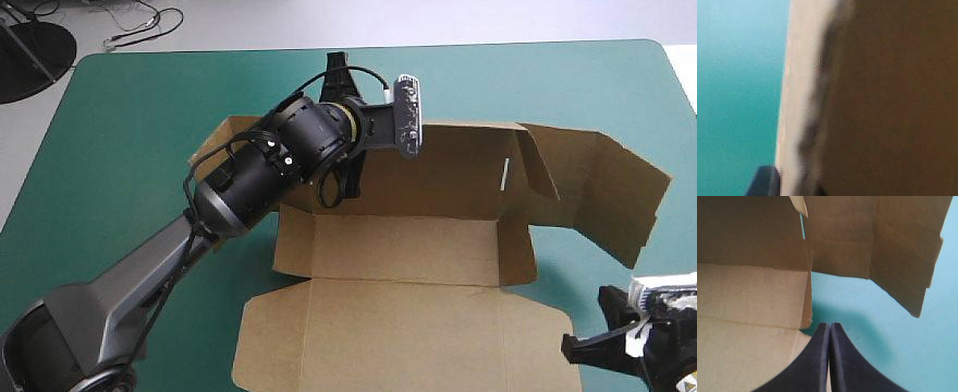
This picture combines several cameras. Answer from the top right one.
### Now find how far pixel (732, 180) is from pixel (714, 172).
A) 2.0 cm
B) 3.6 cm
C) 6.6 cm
B)

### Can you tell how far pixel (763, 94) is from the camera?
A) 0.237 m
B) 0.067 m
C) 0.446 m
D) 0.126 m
C)

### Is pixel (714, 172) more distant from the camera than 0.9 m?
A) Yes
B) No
B)

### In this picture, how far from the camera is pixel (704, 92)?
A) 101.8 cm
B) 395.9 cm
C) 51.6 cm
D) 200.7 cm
C)

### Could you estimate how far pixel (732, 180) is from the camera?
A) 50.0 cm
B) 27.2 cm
A)

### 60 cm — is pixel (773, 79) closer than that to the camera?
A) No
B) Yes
B)

